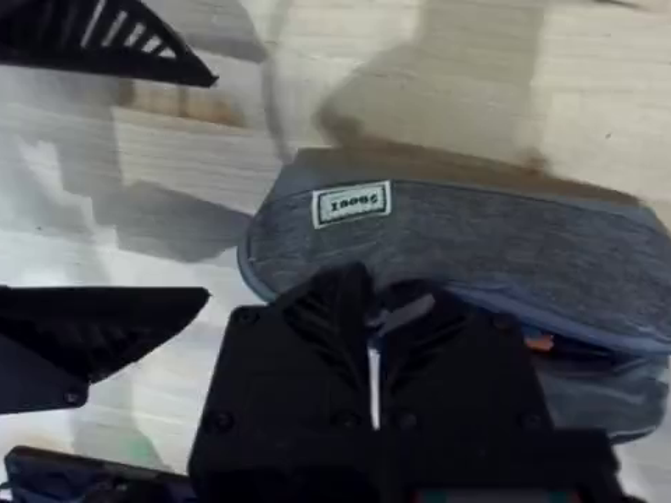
Question: What's the as-the-crow-flies distance from the bag at [531, 259] to the spot at pixel [660, 108]? (Unit: cm) Digits only.
Answer: 12

Question: If you measured straight from the spot at pixel [550, 301] to the spot at pixel [2, 436] with a ruler, what would you get? (Unit: cm) Digits only.
Answer: 45

Question: Could you tell me how far apart the spot at pixel [362, 73] and the spot at pixel [309, 431] really are? (Unit: cm) Digits only.
Answer: 21

Question: Estimate the camera's range to the bag at [531, 259]. (Unit: cm) Digits only.
Answer: 21

Question: How far away does the spot at pixel [362, 73] sit from the point where this was shot? (Unit: cm) Digits only.
Answer: 27

Question: Which of these two is further from the camera: the spot at pixel [550, 301], the spot at pixel [309, 431]?
Answer: spot at pixel [550, 301]

